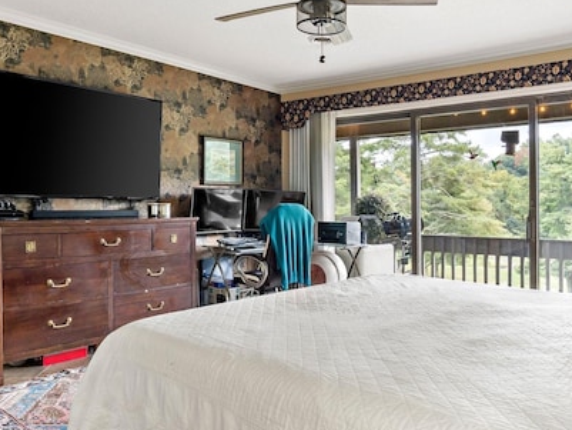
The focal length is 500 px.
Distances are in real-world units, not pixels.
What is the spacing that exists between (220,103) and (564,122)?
328 centimetres

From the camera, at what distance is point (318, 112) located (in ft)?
18.4

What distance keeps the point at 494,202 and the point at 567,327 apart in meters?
3.17

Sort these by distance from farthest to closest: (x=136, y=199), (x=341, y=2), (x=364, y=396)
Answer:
(x=136, y=199) > (x=341, y=2) > (x=364, y=396)

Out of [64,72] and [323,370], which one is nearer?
[323,370]

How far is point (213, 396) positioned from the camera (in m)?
1.39

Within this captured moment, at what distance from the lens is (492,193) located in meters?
4.63

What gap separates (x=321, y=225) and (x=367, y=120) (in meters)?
1.36

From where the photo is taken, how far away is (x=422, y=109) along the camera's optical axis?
503cm

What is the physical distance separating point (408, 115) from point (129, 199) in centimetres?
287

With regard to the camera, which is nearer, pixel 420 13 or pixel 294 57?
pixel 420 13

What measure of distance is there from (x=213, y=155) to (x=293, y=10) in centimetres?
202

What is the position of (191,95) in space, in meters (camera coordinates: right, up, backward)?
(-0.91, 1.17, -5.02)

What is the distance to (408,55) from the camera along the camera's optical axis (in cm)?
451

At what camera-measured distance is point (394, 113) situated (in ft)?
17.3

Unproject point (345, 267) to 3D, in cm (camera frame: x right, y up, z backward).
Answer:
(58, -51, -481)

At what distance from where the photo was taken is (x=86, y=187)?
4.07 metres

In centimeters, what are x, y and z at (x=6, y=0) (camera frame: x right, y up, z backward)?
(-184, 142, -347)

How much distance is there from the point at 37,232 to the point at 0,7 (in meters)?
1.58

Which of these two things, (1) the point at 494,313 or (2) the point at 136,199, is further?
(2) the point at 136,199

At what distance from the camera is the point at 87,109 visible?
406 cm

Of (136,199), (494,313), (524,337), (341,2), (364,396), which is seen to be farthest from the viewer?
(136,199)

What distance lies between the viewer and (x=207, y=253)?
4840 millimetres
